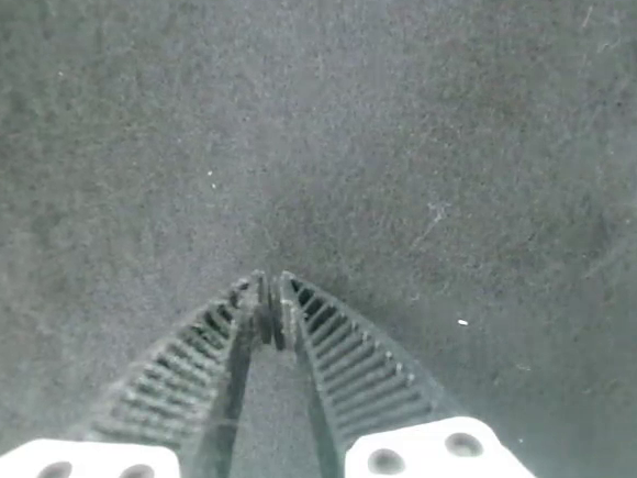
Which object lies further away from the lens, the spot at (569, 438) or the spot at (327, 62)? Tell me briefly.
Looks like the spot at (569, 438).
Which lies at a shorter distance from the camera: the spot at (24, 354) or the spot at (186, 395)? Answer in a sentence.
It's the spot at (186, 395).
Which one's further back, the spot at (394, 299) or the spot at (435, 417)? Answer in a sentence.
The spot at (394, 299) is further.
